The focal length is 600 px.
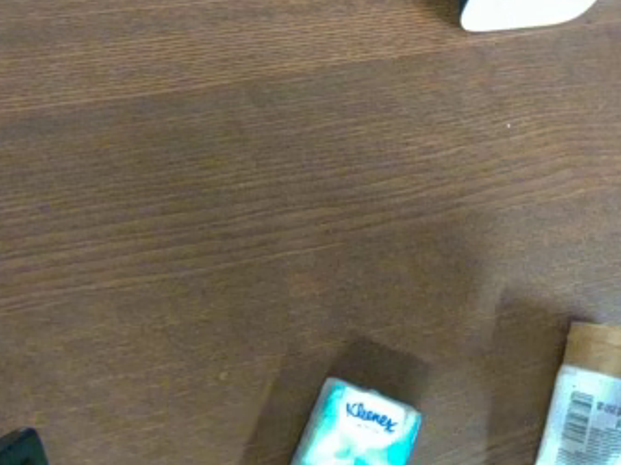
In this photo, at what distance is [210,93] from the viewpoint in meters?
0.354

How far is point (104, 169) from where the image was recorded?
1.117 feet

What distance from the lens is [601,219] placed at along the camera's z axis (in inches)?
14.65

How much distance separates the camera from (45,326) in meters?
0.324

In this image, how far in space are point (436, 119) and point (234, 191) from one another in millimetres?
131

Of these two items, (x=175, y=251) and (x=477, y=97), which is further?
(x=477, y=97)

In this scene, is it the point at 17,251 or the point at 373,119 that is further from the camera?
the point at 373,119

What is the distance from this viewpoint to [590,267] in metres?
0.366

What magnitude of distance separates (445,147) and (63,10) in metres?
0.235

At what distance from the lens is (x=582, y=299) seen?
0.362 metres

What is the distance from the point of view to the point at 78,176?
338 mm

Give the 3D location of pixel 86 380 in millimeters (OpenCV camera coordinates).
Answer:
(-117, 78, 322)

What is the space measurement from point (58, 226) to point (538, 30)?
1.042 ft

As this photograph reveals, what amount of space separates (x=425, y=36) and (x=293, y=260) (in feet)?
0.539

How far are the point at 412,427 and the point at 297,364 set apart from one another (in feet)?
0.235

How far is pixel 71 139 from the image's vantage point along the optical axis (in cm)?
34.1

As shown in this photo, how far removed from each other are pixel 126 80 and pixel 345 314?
0.596 ft

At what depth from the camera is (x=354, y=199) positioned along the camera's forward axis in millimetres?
355

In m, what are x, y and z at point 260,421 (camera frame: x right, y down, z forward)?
(-0.027, 0.103, 0.329)

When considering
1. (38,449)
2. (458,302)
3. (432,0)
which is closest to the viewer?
(38,449)

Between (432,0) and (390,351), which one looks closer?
(390,351)

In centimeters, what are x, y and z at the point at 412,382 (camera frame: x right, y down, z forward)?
(5.9, 8.6, 34.2)

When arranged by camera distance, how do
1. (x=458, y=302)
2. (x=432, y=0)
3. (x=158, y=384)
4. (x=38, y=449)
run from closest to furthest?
(x=38, y=449) < (x=158, y=384) < (x=458, y=302) < (x=432, y=0)
